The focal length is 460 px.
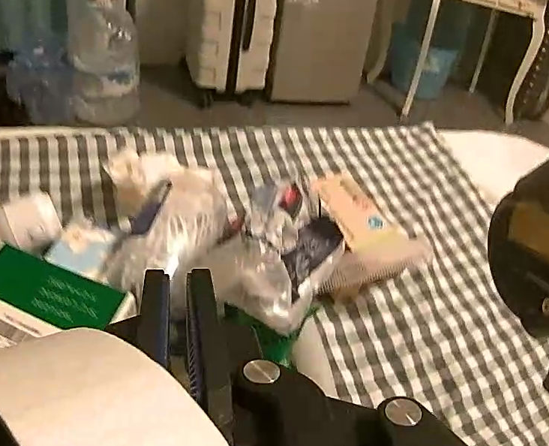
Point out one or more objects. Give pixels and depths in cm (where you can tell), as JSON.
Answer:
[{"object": "pale flat packet", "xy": [363, 230], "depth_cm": 37.3}, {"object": "white cylindrical bottle", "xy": [10, 233]}, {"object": "green-and-white carton", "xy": [32, 305], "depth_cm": 20.9}]

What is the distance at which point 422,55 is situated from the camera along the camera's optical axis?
5.801ft

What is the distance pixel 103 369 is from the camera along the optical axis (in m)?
0.071

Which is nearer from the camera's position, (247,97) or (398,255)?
(398,255)

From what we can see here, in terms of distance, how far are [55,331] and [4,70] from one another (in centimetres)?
192.9

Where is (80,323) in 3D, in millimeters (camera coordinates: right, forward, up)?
(-93, 210, -52)

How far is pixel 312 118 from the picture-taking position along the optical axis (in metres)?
1.796

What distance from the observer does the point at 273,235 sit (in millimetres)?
249

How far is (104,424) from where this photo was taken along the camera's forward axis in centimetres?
6.1

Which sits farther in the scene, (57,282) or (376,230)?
(376,230)

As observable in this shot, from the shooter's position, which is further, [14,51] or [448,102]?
[448,102]

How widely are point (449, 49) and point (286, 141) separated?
1957 millimetres

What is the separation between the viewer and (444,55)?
1953mm

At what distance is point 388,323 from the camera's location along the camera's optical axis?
35.1cm

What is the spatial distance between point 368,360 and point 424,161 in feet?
0.866

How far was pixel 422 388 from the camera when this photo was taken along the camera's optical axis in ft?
1.034

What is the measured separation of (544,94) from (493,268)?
8.103 ft

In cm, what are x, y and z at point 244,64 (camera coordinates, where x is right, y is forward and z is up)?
(-10.1, 164.0, 58.3)
